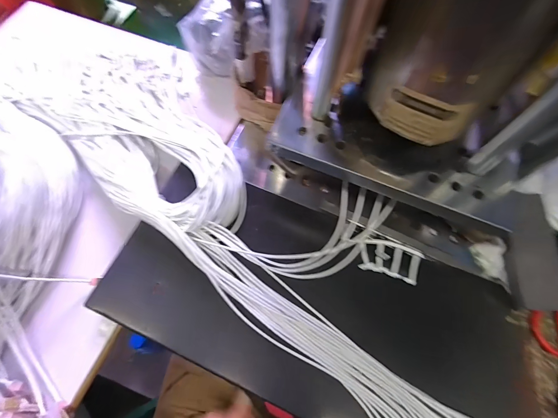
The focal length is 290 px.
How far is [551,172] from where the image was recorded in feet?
1.365

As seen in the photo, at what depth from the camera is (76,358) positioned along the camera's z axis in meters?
0.387

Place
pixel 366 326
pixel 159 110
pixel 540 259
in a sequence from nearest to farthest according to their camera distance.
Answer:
pixel 540 259 → pixel 366 326 → pixel 159 110

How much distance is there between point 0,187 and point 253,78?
1.269 ft

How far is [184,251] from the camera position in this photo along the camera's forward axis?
1.260 ft

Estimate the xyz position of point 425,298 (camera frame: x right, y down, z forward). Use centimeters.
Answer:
(22.0, 13.5, 43.8)

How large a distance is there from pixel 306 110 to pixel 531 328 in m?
0.410

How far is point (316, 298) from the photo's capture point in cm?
54.1

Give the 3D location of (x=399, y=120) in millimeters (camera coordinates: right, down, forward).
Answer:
(123, -90, 297)

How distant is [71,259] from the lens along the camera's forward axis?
17.62 inches

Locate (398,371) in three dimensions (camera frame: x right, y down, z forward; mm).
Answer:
(180, 245, 438)

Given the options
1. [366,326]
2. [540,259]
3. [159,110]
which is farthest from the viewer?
[159,110]

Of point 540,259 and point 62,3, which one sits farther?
point 62,3

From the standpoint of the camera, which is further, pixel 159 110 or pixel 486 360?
pixel 159 110

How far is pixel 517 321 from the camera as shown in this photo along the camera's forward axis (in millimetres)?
387

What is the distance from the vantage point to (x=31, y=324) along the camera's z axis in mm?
407

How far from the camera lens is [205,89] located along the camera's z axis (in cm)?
58.1

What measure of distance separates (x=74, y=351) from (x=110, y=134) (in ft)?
1.095

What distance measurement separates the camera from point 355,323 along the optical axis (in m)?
0.503

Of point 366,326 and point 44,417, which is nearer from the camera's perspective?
point 44,417

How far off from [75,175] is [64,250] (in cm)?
12.4

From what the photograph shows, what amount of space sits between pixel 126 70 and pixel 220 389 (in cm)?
63.1

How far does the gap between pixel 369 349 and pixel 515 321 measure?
7.98 inches
